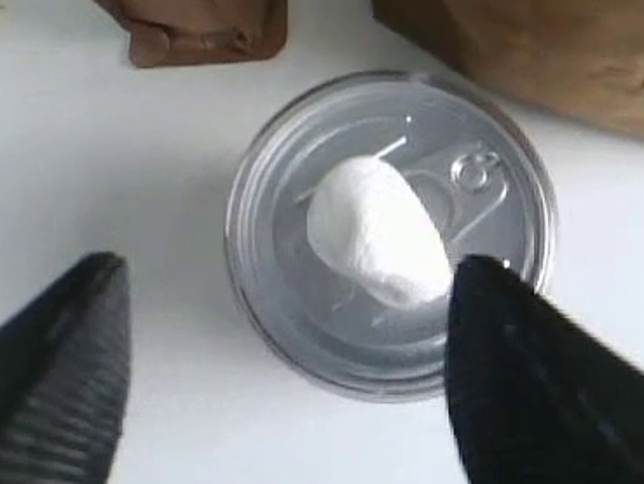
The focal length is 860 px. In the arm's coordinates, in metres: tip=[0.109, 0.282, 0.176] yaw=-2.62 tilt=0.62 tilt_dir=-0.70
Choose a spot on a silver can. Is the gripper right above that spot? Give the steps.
Silver can: at (290, 194)
Spot straight below the gripper: (356, 343)
Gap right in the image ≈ -0.015 m
Gap up in the image ≈ 0.034 m
Image right, in the arm's axes = (cos(yaw), sin(yaw)) = (cos(-2.62), sin(-2.62)) = (-0.867, -0.498)
Image up, in the arm's axes = (-sin(yaw), cos(yaw)) = (0.498, -0.867)
Move = gap right × image right + gap up × image up = -0.015 × (-0.867, -0.498) + 0.034 × (0.498, -0.867) = (0.030, -0.022) m
Target = tip + move = (0.109, 0.282) + (0.030, -0.022) = (0.139, 0.260) m
Length of the move = √(0.030² + (-0.022)²) = 0.037 m
Lined up (within 0.02 m)? 0.037 ≥ 0.02, so no
